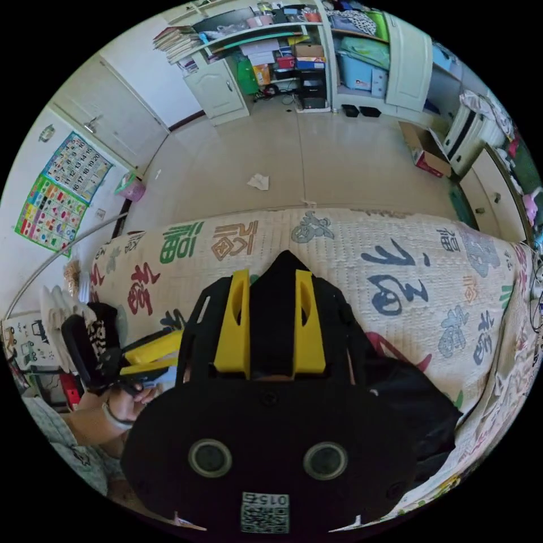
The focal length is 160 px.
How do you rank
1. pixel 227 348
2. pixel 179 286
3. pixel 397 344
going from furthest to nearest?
1. pixel 179 286
2. pixel 397 344
3. pixel 227 348

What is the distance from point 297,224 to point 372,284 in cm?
12.1

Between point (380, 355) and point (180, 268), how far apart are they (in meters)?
0.290

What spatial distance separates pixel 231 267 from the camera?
0.201 m

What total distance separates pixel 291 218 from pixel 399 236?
0.151 metres

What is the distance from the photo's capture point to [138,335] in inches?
8.38

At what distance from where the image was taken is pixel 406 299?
0.147m

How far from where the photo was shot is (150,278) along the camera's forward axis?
227mm

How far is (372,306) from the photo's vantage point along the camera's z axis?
15.7cm

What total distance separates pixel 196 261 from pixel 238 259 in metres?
0.068

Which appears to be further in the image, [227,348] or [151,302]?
[151,302]

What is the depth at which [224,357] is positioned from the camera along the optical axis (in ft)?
0.205

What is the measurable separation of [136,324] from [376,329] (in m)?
0.373

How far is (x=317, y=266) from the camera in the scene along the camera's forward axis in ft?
0.594

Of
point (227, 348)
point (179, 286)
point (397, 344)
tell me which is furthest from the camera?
point (179, 286)

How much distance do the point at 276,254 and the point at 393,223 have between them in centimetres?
17.1

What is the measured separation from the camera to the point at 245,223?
8.65 inches

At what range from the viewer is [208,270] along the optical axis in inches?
8.14

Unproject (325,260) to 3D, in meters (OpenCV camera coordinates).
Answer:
(0.062, -0.020, 0.181)

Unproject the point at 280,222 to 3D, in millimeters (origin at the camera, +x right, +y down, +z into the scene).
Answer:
(10, -75, 210)

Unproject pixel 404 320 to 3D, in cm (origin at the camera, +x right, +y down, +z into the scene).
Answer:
(15.4, 5.1, 14.3)

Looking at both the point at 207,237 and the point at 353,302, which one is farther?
the point at 207,237

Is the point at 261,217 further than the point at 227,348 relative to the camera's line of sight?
Yes
